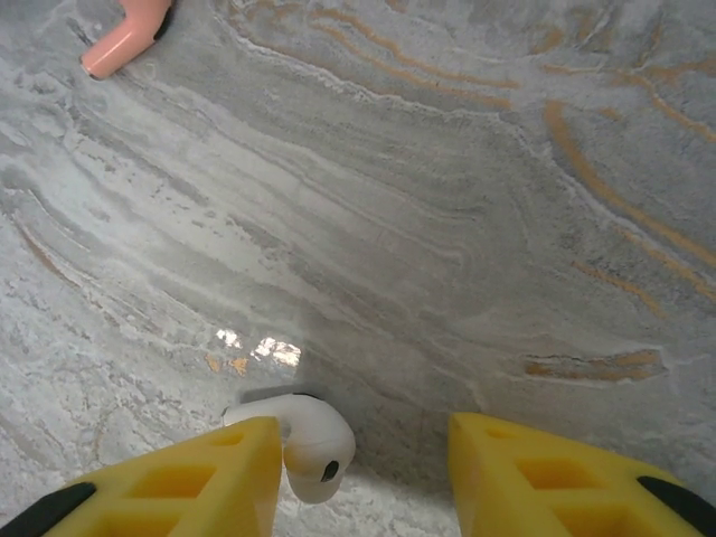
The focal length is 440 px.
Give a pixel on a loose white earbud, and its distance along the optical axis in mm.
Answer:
(300, 434), 93 mm

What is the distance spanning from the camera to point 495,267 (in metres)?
0.086

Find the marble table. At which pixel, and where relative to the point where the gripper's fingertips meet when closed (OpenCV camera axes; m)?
(470, 201), offset (0.020, -0.048, -0.008)

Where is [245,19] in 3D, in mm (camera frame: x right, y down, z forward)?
(-24, -53, 91)

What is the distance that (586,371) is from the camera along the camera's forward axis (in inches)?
3.30

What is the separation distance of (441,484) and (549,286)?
0.050 meters

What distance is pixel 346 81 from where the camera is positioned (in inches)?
3.45

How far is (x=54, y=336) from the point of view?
0.121 metres

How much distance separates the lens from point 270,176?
0.313ft

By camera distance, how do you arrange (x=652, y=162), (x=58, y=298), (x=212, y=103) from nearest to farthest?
1. (x=652, y=162)
2. (x=212, y=103)
3. (x=58, y=298)

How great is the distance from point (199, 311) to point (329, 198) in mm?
44

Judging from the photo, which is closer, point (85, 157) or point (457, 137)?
point (457, 137)

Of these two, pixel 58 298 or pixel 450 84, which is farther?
pixel 58 298

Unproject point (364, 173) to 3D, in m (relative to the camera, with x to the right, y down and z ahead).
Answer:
(0.001, -0.019, 0.090)

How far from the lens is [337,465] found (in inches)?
3.63

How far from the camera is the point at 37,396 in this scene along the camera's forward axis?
0.418 feet

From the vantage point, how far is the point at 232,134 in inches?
3.80

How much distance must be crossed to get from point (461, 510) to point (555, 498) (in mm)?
31

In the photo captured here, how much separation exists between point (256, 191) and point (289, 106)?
2.0 centimetres
